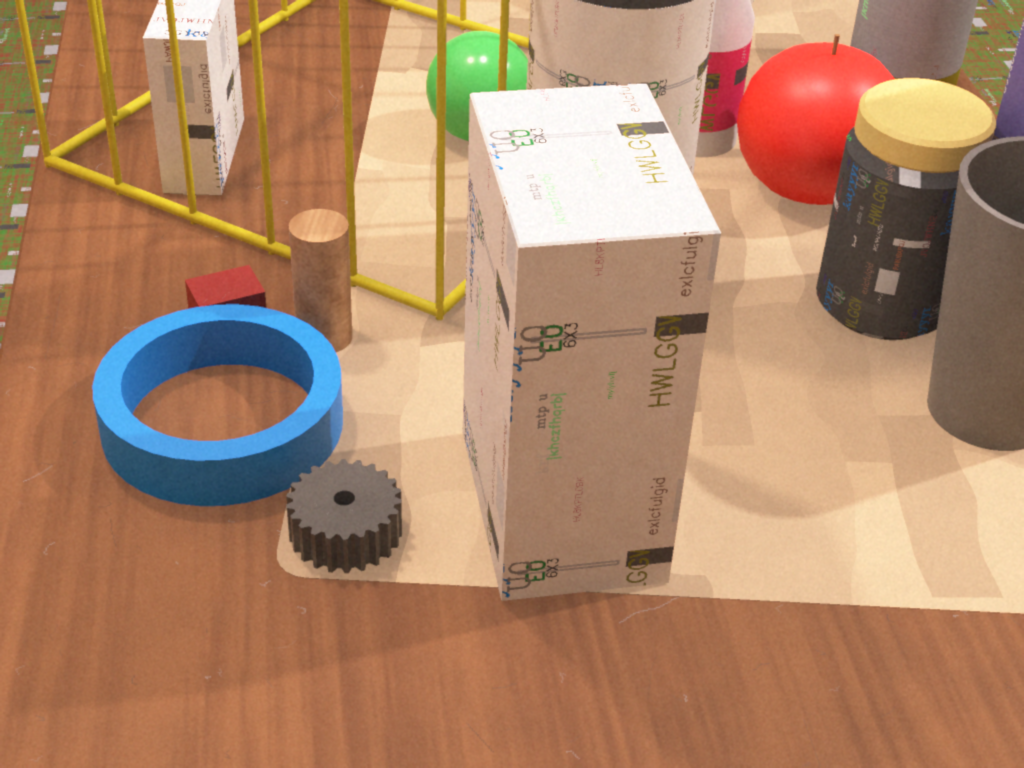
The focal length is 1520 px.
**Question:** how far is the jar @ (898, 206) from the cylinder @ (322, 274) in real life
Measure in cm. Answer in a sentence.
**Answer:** Taking depth into account, the cylinder @ (322, 274) and the jar @ (898, 206) are 24.1 centimetres apart.

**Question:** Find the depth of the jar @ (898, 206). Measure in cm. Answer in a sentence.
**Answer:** From where the picture was taken, the jar @ (898, 206) is about 63.3 centimetres away.

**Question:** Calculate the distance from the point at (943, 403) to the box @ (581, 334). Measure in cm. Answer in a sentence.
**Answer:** In the real scene, the point at (943, 403) and the box @ (581, 334) are separated by 21.9 centimetres, point to point.

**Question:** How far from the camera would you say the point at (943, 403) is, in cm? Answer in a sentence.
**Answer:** The camera is separated from the point at (943, 403) by 63.0 centimetres.

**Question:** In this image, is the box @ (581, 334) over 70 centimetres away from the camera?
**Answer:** No

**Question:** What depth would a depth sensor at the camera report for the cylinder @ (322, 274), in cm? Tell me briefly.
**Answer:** The cylinder @ (322, 274) lies at roughly 63.3 centimetres from the camera.

